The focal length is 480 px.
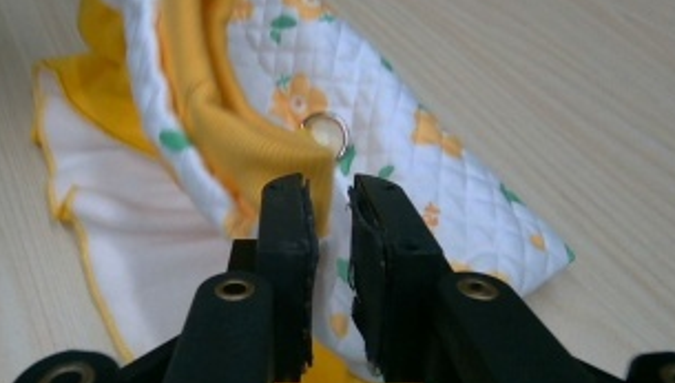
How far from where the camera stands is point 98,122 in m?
0.229

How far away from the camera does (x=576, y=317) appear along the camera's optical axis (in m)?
0.202

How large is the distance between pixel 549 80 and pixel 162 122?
8.80 inches

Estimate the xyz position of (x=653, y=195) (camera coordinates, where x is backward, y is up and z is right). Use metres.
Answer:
(-0.238, -0.002, 0.145)

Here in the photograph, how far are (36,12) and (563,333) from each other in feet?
1.067

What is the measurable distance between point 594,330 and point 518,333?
161mm

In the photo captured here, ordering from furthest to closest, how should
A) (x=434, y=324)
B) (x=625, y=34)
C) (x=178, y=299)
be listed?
(x=625, y=34), (x=178, y=299), (x=434, y=324)

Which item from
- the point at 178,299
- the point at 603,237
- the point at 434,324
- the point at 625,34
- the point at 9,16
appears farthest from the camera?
the point at 625,34

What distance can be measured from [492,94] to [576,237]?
0.087m

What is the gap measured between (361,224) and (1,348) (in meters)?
0.167

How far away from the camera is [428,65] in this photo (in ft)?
0.893

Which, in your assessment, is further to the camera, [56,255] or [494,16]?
[494,16]

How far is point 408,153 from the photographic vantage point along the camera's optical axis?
0.624 ft

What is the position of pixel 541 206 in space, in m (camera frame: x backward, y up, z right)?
(-0.229, -0.007, 0.091)

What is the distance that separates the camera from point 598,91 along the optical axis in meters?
0.271

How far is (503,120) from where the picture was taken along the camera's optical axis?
0.255m

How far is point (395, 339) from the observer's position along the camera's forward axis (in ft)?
0.252

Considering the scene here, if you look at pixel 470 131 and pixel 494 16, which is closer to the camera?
pixel 470 131

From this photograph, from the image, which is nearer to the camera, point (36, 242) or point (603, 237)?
point (36, 242)

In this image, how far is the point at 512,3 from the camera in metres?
0.307

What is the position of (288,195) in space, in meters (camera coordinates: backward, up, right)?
(-0.089, -0.001, -0.009)

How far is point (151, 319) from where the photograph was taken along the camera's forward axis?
0.602 feet

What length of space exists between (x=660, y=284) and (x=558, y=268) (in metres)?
0.051
